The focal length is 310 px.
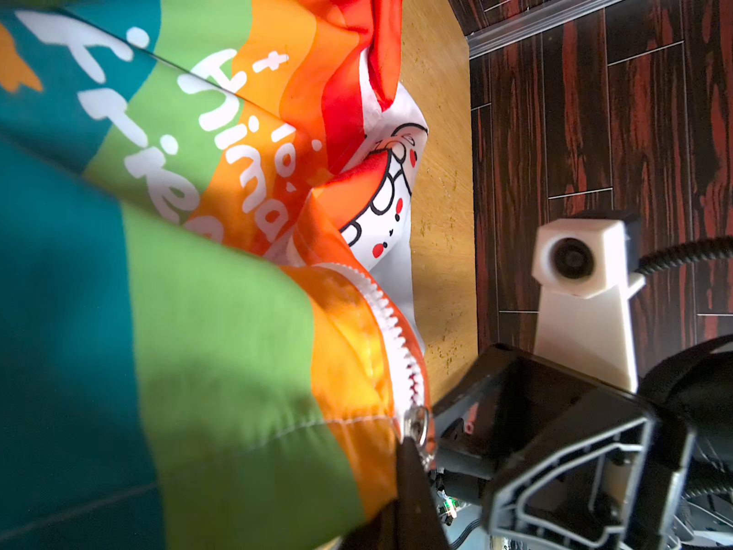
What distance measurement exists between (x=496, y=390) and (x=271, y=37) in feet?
0.687

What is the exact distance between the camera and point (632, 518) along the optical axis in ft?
0.416

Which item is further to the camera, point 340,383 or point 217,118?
point 217,118

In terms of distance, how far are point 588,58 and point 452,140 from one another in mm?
331

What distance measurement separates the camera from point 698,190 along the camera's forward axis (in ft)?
1.607

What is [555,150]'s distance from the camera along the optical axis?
61.9cm

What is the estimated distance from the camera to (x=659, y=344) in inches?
20.41

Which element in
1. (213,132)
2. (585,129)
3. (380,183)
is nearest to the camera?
(213,132)

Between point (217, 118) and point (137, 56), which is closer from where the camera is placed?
point (137, 56)

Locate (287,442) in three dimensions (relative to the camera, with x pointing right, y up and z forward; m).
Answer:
(-0.016, -0.033, 0.066)

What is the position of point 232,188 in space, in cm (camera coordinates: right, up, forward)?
(-6.3, 3.9, 15.5)

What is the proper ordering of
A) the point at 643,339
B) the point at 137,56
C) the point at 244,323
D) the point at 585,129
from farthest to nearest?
the point at 585,129 > the point at 643,339 > the point at 137,56 > the point at 244,323

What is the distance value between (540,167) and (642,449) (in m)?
0.649

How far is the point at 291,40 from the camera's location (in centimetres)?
17.3

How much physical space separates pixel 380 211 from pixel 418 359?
0.386ft

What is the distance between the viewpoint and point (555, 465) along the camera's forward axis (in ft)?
0.354

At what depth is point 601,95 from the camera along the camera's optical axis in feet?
1.888

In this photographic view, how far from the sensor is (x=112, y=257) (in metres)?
0.058

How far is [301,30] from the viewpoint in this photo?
0.173 meters

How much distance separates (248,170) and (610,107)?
0.716m

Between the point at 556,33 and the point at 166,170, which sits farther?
the point at 556,33

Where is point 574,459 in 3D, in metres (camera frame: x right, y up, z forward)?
(0.078, -0.065, 0.108)

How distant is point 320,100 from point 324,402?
209mm
